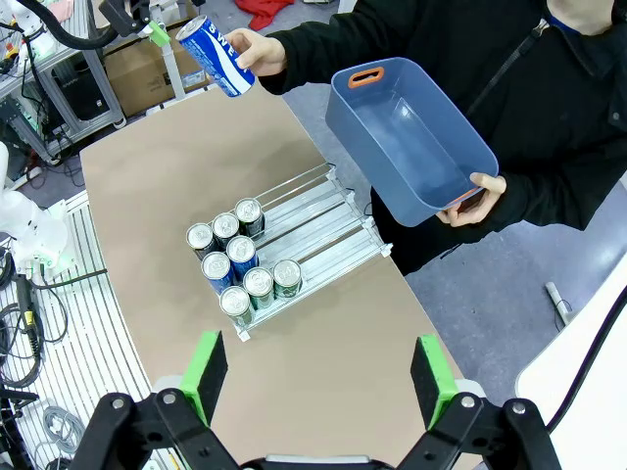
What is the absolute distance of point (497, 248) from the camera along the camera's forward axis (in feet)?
6.094

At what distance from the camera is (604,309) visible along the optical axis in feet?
2.580

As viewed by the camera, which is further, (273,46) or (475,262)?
(475,262)

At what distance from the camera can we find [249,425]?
2.087 feet

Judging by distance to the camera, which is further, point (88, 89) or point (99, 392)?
point (88, 89)

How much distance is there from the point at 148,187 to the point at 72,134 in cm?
141.3

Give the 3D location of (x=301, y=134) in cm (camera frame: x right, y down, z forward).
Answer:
(-2.8, -29.0, 88.9)

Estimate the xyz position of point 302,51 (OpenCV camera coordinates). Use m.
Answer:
(-0.016, -0.323, 0.525)

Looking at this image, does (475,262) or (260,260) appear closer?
(260,260)

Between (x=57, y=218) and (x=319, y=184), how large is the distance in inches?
30.24

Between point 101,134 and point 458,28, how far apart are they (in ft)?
6.859

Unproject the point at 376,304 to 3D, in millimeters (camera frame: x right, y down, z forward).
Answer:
(140, 127, 746)

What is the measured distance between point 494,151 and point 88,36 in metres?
1.757

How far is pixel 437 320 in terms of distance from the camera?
66.90 inches

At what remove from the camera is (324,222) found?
80.0cm

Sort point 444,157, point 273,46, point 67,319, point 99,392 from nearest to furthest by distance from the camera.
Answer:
point 273,46
point 444,157
point 99,392
point 67,319

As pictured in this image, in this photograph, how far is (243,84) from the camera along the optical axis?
0.472 meters

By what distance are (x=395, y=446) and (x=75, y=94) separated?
7.660 ft

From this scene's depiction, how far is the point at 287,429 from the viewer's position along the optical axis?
2.096ft

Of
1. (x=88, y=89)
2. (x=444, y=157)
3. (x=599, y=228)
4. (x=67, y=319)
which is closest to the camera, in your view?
(x=444, y=157)

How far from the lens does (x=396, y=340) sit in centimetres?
71.9

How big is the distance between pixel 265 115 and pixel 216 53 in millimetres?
497

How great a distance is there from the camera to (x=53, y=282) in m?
0.818
